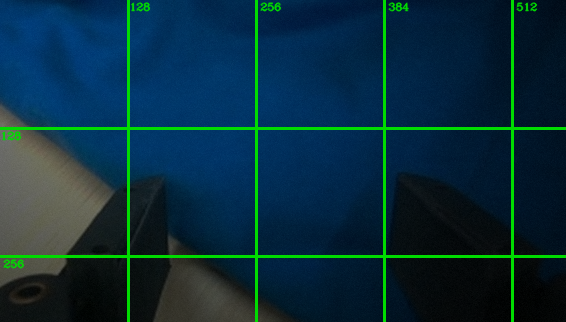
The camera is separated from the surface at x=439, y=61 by 13.5 cm.
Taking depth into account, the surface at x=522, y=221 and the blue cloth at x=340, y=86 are 5.7 cm apart.
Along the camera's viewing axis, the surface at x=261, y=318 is 10.3 cm out.
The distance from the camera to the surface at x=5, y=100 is 11.6 cm.
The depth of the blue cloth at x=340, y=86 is 12.8 cm.
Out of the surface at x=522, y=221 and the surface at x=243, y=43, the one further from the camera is the surface at x=243, y=43.
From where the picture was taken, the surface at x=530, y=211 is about 10.5 cm away.
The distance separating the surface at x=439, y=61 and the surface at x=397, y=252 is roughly 6.8 cm.
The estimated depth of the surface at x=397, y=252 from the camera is 9.4 cm.
